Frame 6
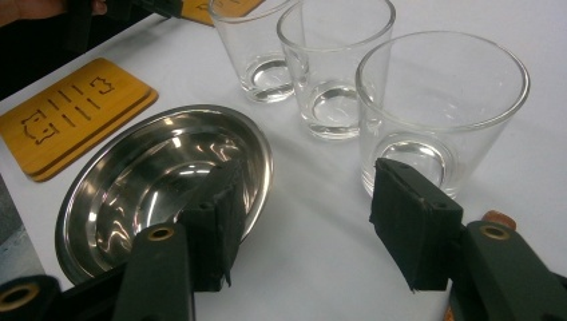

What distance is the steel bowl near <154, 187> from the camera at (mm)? 223 mm
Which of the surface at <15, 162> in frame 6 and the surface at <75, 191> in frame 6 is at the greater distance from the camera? the surface at <15, 162> in frame 6
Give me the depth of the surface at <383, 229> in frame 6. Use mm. 97 mm
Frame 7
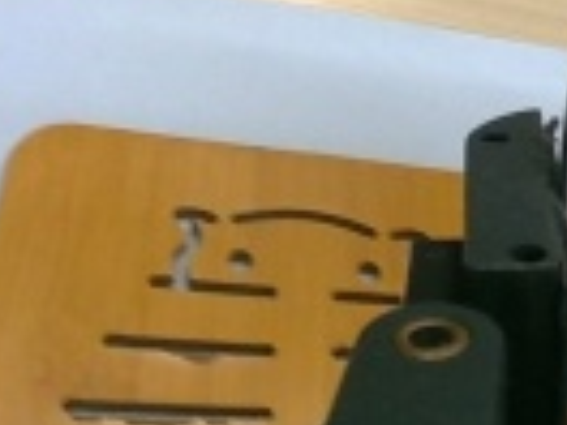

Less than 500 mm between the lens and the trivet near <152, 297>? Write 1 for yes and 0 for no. 1
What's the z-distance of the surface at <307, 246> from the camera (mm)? 236 mm
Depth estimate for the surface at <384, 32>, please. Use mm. 291 mm
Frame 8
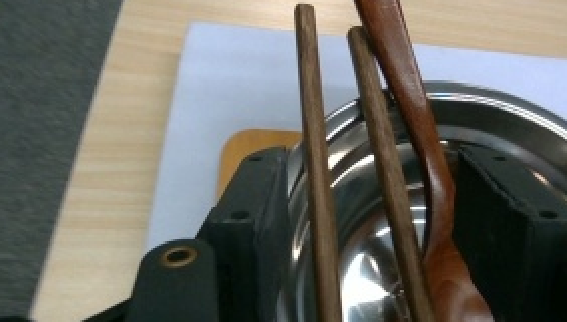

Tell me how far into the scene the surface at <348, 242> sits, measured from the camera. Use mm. 152 mm
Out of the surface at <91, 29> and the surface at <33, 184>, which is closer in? the surface at <33, 184>
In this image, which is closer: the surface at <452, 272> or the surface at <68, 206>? the surface at <452, 272>
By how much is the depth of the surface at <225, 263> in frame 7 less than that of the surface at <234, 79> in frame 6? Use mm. 77 mm
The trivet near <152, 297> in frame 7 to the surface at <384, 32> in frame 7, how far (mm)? 118 mm
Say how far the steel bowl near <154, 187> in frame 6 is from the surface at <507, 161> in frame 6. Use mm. 252 mm
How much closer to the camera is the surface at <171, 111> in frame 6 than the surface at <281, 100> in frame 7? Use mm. 52 mm
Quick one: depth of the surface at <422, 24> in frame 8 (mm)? 260 mm
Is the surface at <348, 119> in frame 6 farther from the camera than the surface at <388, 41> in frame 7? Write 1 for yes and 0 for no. 0
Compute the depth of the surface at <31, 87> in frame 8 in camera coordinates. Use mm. 977 mm
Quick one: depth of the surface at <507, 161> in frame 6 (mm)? 194 mm
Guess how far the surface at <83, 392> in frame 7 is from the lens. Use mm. 208 mm
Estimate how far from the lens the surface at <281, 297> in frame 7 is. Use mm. 227 mm
